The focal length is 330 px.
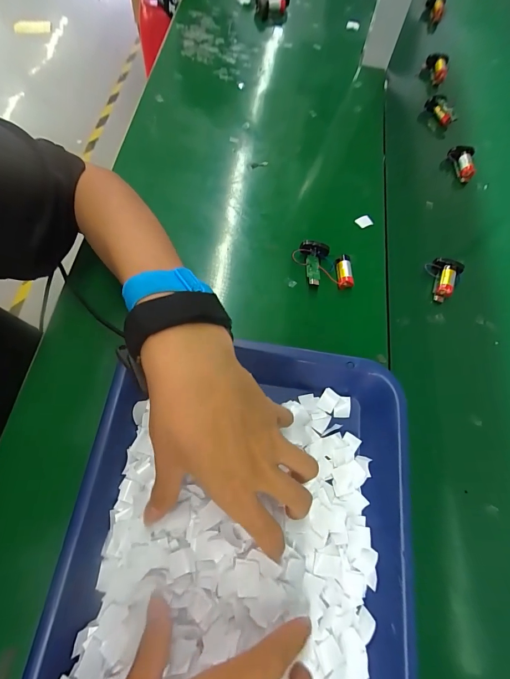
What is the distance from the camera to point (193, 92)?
0.46 m

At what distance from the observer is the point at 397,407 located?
291mm

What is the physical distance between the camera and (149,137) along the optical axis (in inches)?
15.67

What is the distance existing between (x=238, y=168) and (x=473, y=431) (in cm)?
72.0

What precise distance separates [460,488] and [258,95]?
835mm

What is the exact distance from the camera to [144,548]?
241mm

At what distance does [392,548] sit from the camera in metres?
0.26

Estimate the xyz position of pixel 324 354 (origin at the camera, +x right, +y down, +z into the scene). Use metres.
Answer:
(0.063, 0.014, 0.300)

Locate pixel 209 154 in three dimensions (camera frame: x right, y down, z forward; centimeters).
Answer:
(-5.8, -23.6, 42.0)

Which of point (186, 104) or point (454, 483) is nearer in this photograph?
point (186, 104)

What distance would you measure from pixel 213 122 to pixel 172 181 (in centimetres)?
13.0

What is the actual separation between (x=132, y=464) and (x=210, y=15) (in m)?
0.68

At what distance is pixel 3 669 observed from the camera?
0.752 feet

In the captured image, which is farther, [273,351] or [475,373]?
[475,373]

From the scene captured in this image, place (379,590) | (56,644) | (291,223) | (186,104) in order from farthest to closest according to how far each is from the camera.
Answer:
(186,104)
(291,223)
(379,590)
(56,644)

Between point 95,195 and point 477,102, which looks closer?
point 95,195

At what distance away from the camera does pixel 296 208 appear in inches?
16.44

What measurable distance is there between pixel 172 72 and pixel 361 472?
568 mm

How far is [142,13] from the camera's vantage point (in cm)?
105.5

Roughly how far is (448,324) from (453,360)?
8.6cm

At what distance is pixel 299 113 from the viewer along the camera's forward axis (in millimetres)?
466

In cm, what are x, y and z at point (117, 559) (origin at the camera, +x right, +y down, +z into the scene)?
(-10.2, 16.4, 24.4)

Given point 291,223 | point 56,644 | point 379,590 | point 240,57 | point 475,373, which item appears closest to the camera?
point 56,644
